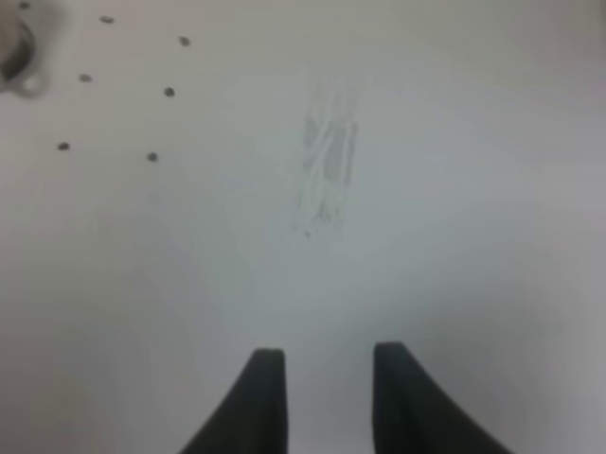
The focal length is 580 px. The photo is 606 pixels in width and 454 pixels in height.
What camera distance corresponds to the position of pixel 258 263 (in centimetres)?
42.5

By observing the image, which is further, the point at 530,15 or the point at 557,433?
the point at 530,15

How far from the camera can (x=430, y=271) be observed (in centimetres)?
43.8

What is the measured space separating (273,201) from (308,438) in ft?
0.579

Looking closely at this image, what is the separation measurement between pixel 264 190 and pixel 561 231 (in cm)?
24.1

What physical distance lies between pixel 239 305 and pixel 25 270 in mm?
149

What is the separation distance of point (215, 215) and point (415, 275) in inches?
6.23

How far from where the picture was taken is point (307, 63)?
52.1 cm

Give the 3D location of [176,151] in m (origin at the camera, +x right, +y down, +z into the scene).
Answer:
(-0.103, -0.061, 0.462)

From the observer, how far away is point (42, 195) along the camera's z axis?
1.411 ft

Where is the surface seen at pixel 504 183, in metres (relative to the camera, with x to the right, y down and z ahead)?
(0.167, -0.038, 0.486)

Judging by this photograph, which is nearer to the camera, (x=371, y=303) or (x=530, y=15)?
(x=371, y=303)

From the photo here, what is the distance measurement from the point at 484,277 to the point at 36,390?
0.321m

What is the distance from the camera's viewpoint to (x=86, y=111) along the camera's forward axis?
1.537 ft

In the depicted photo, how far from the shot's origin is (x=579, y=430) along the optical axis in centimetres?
39.4

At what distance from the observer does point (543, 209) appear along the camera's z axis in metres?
0.477

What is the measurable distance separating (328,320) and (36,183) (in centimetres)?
24.0

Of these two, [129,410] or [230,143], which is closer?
[129,410]

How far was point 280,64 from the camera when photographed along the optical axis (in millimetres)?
517

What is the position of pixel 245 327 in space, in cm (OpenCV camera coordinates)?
(-4.1, 6.9, 40.1)

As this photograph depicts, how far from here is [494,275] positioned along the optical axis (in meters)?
0.443
